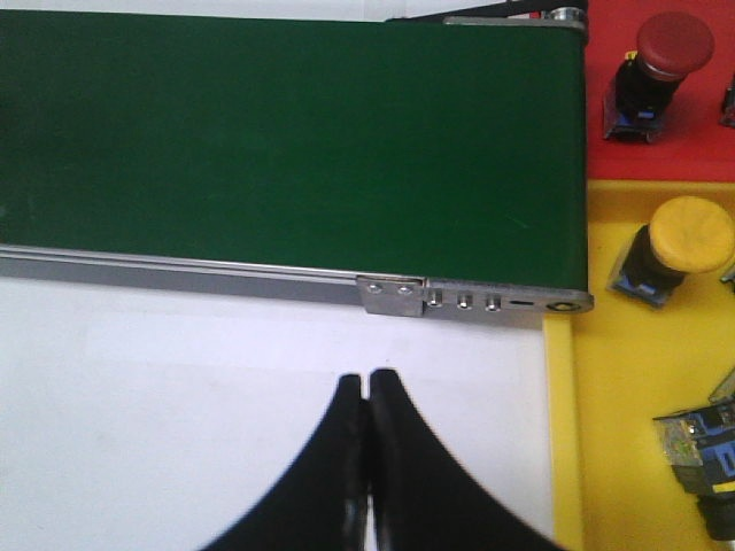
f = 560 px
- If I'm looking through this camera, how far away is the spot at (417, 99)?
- 30.4 cm
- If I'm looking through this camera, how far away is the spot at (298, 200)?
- 29.1 cm
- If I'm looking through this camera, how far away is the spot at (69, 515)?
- 31.8 cm
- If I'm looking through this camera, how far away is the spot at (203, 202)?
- 29.4 cm
